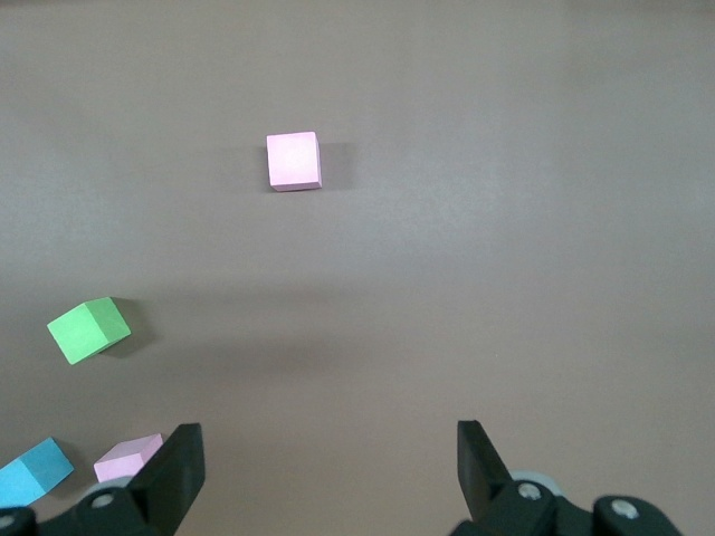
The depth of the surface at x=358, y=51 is 0.58 m.
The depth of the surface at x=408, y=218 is 0.59 m.
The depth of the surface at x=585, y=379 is 0.61 m.
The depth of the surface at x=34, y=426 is 0.61 m.
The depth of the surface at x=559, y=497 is 0.10 m.
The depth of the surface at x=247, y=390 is 0.61 m.
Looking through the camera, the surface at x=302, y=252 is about 0.60 m away.
